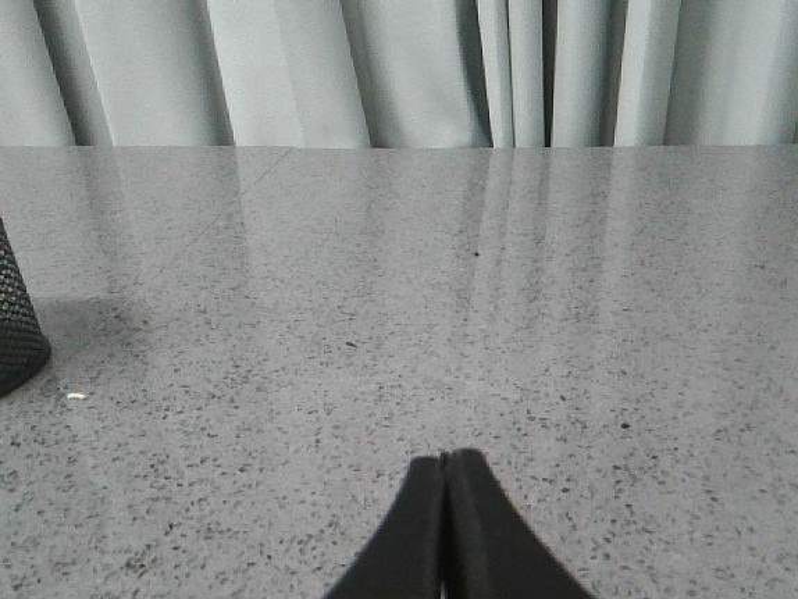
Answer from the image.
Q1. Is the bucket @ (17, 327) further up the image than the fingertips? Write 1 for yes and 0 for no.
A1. 1

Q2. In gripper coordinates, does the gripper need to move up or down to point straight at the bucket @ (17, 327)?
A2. down

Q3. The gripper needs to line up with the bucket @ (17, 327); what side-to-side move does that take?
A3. left: 175 mm

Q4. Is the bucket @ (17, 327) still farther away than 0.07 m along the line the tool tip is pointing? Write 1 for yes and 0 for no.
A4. 1

